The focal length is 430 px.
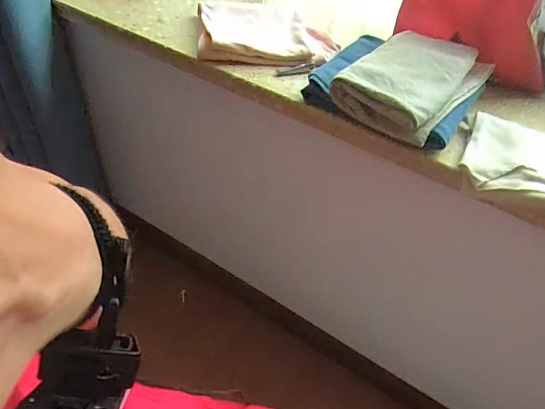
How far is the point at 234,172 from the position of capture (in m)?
0.95

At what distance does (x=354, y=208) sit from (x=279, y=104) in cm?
25.8

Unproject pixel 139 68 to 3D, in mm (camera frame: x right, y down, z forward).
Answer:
(-270, -274, 870)

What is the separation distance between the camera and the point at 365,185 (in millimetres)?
786

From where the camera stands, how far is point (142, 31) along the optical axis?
2.758ft

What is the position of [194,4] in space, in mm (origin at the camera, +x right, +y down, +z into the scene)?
(-168, -431, 928)

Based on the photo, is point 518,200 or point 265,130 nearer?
point 518,200

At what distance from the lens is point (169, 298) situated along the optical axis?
1239mm

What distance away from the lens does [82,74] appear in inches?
38.17

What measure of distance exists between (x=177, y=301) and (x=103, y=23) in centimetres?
74.4

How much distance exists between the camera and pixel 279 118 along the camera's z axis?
77.1cm

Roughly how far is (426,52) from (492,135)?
0.529ft

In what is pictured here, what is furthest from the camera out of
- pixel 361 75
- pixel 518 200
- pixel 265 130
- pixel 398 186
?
pixel 265 130

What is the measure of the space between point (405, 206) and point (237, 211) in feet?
1.37

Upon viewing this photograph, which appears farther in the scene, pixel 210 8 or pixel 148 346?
pixel 148 346

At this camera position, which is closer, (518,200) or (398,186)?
(518,200)

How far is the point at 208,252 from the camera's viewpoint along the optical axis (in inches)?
46.70

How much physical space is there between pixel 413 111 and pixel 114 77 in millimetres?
651

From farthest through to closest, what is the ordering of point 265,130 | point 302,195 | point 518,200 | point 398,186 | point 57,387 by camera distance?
point 302,195 → point 265,130 → point 398,186 → point 518,200 → point 57,387

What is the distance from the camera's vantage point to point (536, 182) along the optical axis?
559 mm

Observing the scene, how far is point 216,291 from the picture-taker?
121.4 cm

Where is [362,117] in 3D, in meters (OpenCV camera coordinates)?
(0.137, -0.133, 0.658)

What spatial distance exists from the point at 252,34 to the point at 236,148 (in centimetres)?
23.3
